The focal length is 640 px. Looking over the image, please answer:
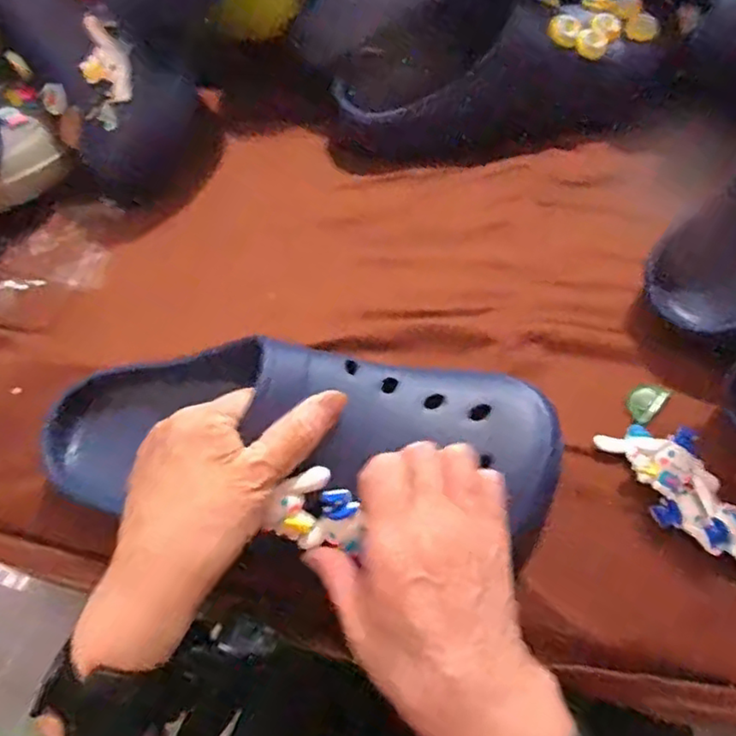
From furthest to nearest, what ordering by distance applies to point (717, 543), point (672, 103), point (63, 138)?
point (63, 138)
point (672, 103)
point (717, 543)

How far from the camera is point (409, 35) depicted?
19.10 inches

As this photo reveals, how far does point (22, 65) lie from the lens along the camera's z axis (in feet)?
1.667

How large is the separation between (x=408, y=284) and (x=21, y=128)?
0.323 metres

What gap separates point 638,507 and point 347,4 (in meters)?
0.421

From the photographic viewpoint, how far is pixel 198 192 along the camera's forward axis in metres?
0.536

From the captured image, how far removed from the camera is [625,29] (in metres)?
0.466

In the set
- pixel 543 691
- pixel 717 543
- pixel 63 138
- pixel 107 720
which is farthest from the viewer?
pixel 63 138

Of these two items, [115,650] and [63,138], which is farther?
[63,138]

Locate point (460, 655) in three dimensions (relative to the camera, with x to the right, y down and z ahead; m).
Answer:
(0.039, 0.119, 0.269)

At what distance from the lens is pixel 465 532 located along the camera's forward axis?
293mm

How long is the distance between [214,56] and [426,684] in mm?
477

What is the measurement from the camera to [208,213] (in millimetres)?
537

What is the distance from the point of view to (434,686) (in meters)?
0.267

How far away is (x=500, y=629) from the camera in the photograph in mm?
282

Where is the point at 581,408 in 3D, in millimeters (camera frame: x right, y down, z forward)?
(139, 27, 408)

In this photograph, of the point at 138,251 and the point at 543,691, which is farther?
the point at 138,251

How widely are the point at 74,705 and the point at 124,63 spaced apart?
16.58 inches

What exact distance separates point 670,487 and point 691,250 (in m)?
0.150

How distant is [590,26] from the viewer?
458 millimetres

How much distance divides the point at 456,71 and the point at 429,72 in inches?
0.86

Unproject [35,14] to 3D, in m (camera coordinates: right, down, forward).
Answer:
(-0.247, -0.265, 0.491)

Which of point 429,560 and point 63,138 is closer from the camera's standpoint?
point 429,560
